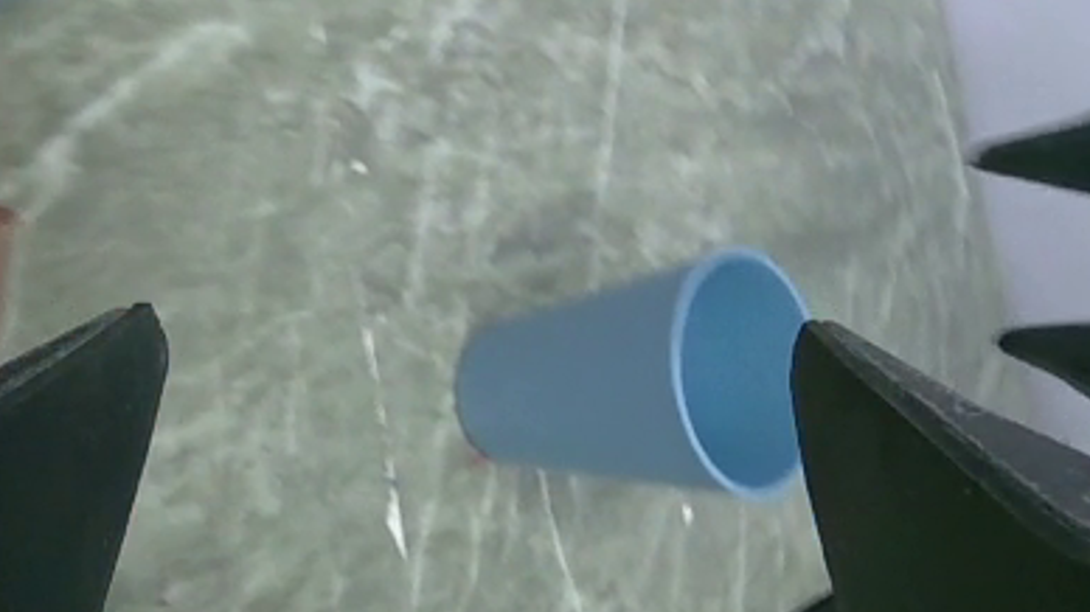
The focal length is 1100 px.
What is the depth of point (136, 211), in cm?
37.5
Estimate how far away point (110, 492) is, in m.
0.133
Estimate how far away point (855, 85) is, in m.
0.742
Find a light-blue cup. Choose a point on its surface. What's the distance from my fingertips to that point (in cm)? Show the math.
Where the fingertips would meet: pixel (472, 337), depth ~ 14.9 cm
Light-blue cup: pixel (653, 380), depth ~ 36.4 cm
Forward = object depth - fingertip depth = 36.4 - 14.9 = 21.5 cm
Right of the fingertips ~ 5.1 cm
Down from the fingertips ~ 4.0 cm
Straight-line distance = sqrt(forward**2 + right**2 + down**2) = sqrt(21.5**2 + 5.1**2 + 4.0**2) = 22.5 cm
